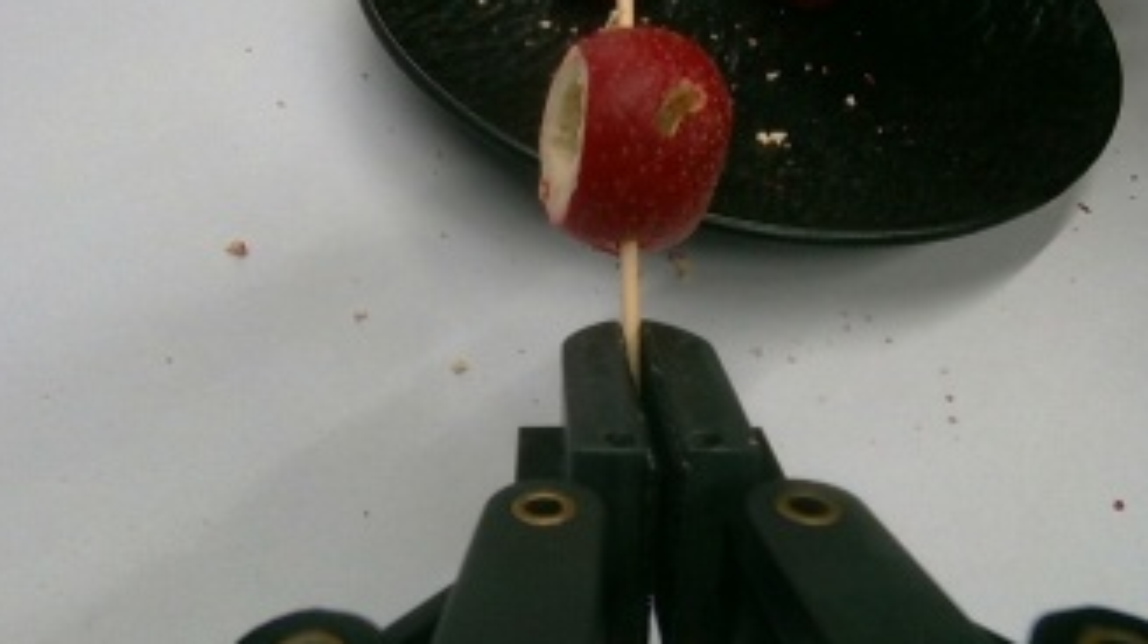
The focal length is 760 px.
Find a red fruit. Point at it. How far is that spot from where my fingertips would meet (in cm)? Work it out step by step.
Where the fingertips would meet: pixel (618, 394), depth ≈ 11.4 cm
Red fruit: pixel (638, 113), depth ≈ 8.4 cm
Forward = object depth - fingertip depth = 8.4 - 11.4 = -3.0 cm
Right of the fingertips ≈ 0.0 cm
Down from the fingertips ≈ -3.3 cm
Distance = sqrt(forward^2 + right^2 + down^2) = sqrt((-3.0)^2 + 0.0^2 + (-3.3)^2) = 4.5 cm
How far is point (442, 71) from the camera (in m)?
0.17
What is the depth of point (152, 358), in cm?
14.8
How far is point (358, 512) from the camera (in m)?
0.14
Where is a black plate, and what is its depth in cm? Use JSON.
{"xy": [936, 89], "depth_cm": 20.2}
